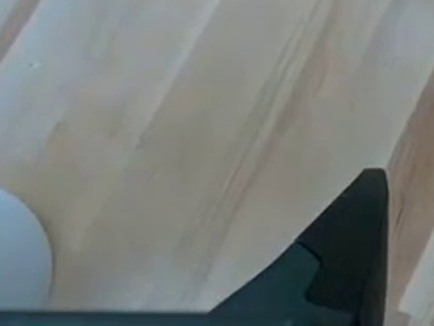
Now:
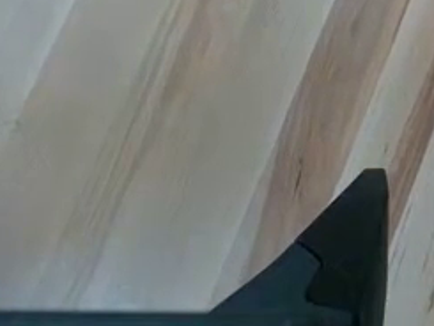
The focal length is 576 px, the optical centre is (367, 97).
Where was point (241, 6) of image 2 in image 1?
[358, 44]
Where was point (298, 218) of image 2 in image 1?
[395, 255]
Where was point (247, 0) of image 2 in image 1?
[363, 39]
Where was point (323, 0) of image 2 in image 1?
out of view
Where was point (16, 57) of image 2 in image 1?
[147, 76]
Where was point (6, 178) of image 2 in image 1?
[127, 190]
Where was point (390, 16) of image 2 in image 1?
out of view
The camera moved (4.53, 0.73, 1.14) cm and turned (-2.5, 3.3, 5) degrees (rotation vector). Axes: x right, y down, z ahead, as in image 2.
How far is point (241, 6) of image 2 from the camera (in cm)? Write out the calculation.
Same point in image 1: (358, 44)
Lens distortion: small
Without the rotation = (358, 44) rotated by (2.5, -3.3, -5) degrees = (319, 21)
Shift in x = 319 − 241 = 78 px
Pixels from centre = 319 − 367 = -48 px
Depth = (focal length × move right − pixels from centre × move ahead) / shift = (576 × 4.53 − (-48) × 1.14) / 78 = (2609.28 − (-54.72)) / 78 = 2664 / 78 = 34.2 cm
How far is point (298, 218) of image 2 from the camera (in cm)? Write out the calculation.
Same point in image 1: (395, 255)
Lens distortion: small
Without the rotation = (395, 255) rotated by (2.5, -3.3, -5) degrees = (374, 226)
Shift in x = 374 − 298 = 76 px
Pixels from centre = 374 − 367 = 7 px
Depth = (focal length × move right − pixels from centre × move ahead) / shift = (576 × 4.53 − 7 × 1.14) / 76 = (2609.28 − 7.98) / 76 = 2601.3 / 76 = 34.2 cm
